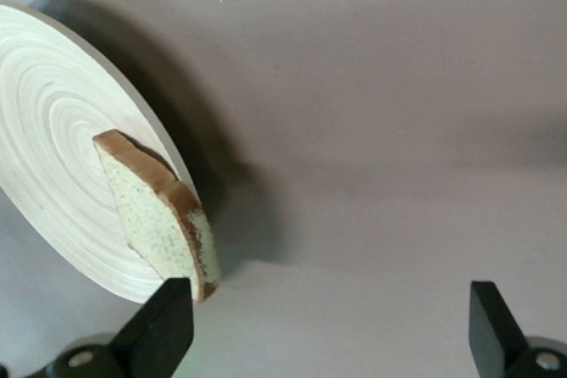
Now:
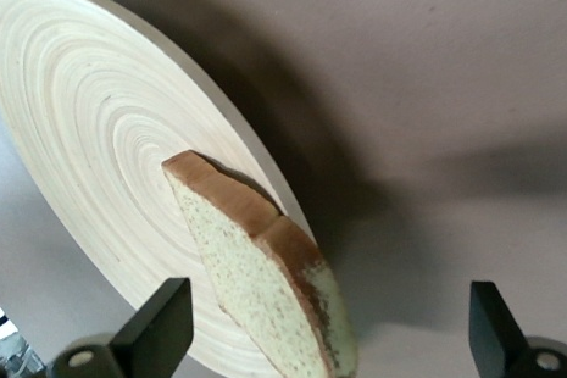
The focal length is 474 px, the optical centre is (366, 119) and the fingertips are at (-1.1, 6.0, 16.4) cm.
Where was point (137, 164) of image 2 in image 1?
[68, 134]
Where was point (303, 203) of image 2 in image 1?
[192, 172]
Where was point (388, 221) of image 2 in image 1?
[251, 190]
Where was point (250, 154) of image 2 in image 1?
[157, 137]
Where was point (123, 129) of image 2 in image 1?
[59, 108]
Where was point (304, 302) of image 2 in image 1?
[186, 233]
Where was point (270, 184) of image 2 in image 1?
[170, 159]
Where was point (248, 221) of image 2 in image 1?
[154, 182]
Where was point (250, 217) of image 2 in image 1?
[156, 180]
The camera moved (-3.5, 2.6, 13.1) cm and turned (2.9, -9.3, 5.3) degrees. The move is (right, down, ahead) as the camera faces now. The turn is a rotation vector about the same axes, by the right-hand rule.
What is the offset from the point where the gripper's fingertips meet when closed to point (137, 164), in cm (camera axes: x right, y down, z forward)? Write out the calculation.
Same point in image 1: (68, 134)
Lens distortion: small, but the shift is too small to rely on once the turn is undone
Estimated depth ~ 33.3 cm
Right of the camera ~ -16.3 cm
Down from the camera ~ 3.2 cm
From the fingertips = (right, down, depth) - fingertips = (-16.3, 3.2, 33.3) - (-1.1, 6.0, 16.4) = (-15.2, -2.8, 16.9) cm
Between the fingers? no
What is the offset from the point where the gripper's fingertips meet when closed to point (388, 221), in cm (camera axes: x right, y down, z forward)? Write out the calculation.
Same point in image 1: (251, 190)
Lens distortion: small
Without the rotation = (251, 190) rotated by (-2.9, 9.3, -5.3) degrees = (337, 219)
Parallax in x = 337 - 388 = -51 px
Pixels from centre = 337 - 366 = -29 px
Depth = (focal length * move right - pixels from centre * move ahead) / parallax = (474 * (-3.5) - (-29) * 13.1) / (-51) = (-1659 - (-379.9)) / (-51) = -1279.1 / (-51) = 25.1 cm
Right of the camera = (x - centre x) * depth / focal length = (388 - 366) * 25.1 / 474 = 1.2 cm
Down from the camera = (y - centre y) * depth / focal length = (221 - 119) * 25.1 / 474 = 5.4 cm
From the fingertips = (right, down, depth) - fingertips = (1.2, 5.4, 25.1) - (-1.1, 6.0, 16.4) = (2.3, -0.6, 8.7) cm
Between the fingers? no
